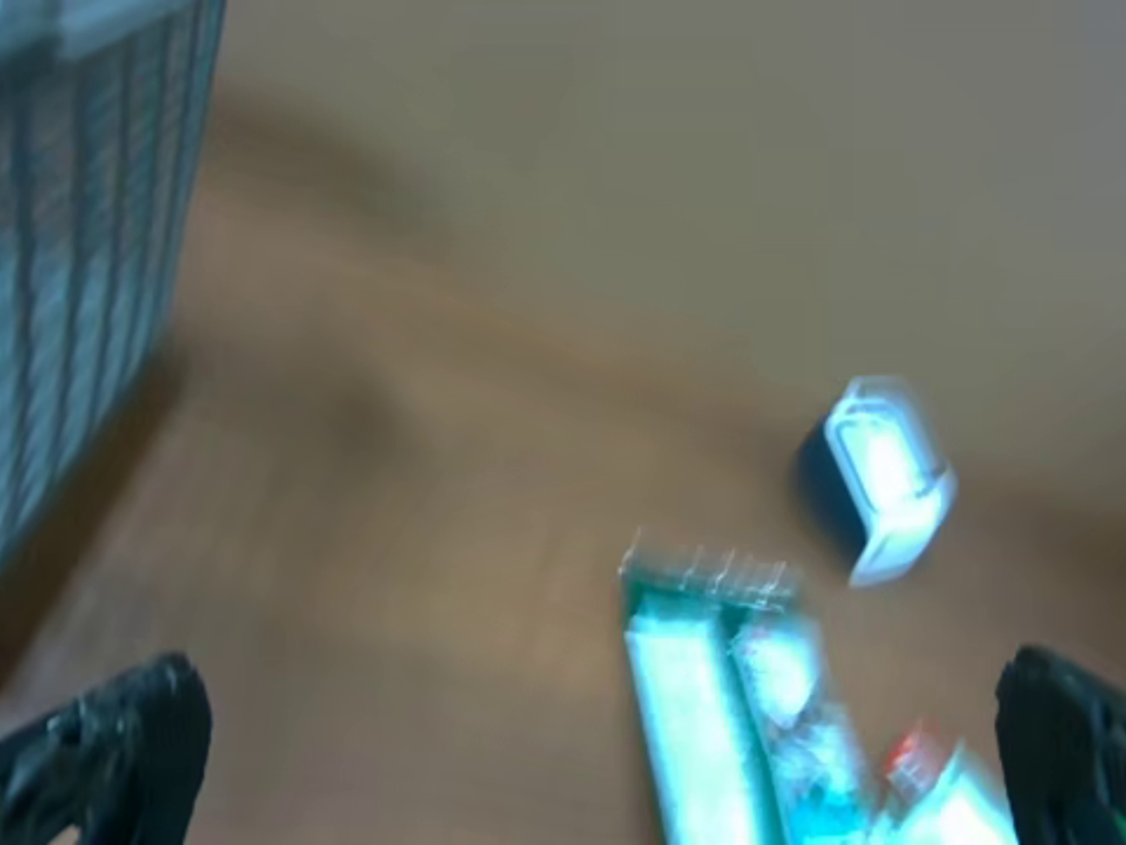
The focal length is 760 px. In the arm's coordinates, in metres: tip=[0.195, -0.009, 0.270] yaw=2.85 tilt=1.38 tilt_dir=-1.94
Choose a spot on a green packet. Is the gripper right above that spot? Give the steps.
Green packet: pixel (756, 761)
Going straight down, the gripper lands: below the picture
Error right in the picture ≈ 0.195 m
Error up in the picture ≈ 0.161 m
Picture right, in the arm's axes = (cos(yaw), sin(yaw)) = (cos(2.85), sin(2.85)) = (-0.958, 0.287)
Picture up, in the arm's axes = (-sin(yaw), cos(yaw)) = (-0.287, -0.958)
Move = error right · picture right + error up · picture up = 0.195 · (-0.958, 0.287) + 0.161 · (-0.287, -0.958) = (-0.233, -0.098) m
Goal = tip + move = (0.195, -0.009) + (-0.233, -0.098) = (-0.038, -0.107) m
Distance to move = √((-0.233)² + (-0.098)²) = 0.253 m
Lined up (within 0.02 m)? 0.253 ≥ 0.02, so no
